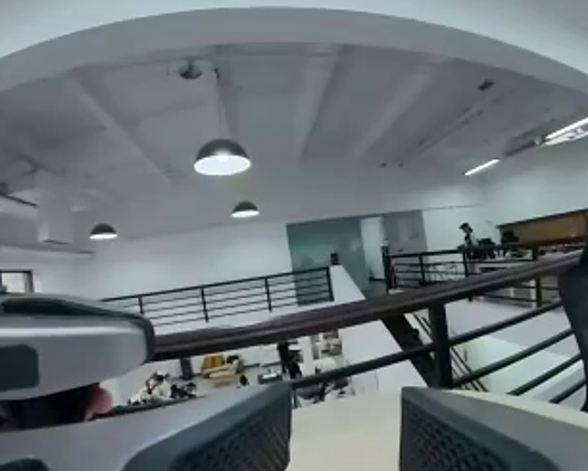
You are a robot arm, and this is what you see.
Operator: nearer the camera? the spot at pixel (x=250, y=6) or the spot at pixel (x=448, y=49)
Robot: the spot at pixel (x=250, y=6)
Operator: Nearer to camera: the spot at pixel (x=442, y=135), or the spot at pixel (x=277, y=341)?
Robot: the spot at pixel (x=277, y=341)
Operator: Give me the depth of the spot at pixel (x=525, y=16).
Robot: roughly 1.231 m
